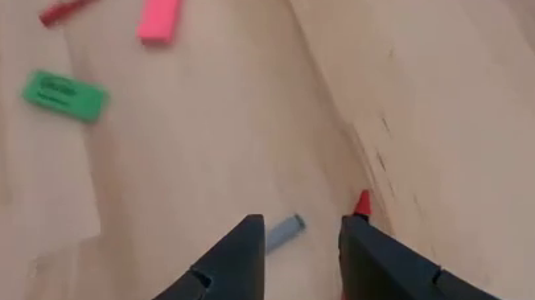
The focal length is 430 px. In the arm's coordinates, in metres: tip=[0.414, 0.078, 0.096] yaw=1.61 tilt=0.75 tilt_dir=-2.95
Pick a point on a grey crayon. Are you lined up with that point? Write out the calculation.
Grey crayon: pixel (285, 231)
Where the gripper would land if lowered straight down: (316, 279)
Offset right in the picture ≈ -0.014 m
Offset up in the picture ≈ 0.023 m
Picture right, in the arm's axes = (cos(yaw), sin(yaw)) = (cos(1.61), sin(1.61)) = (-0.039, 0.999)
Picture up, in the arm's axes = (-sin(yaw), cos(yaw)) = (-0.999, -0.039)
Move = offset right * picture right + offset up * picture up = -0.014 * (-0.039, 0.999) + 0.023 * (-0.999, -0.039) = (-0.022, -0.015) m
New position = tip + move = (0.414, 0.078) + (-0.022, -0.015) = (0.392, 0.063) m
Distance to move = sqrt((-0.022)^2 + (-0.015)^2) = 0.027 m
Lined up (within 0.02 m)? 0.027 >= 0.02, so no
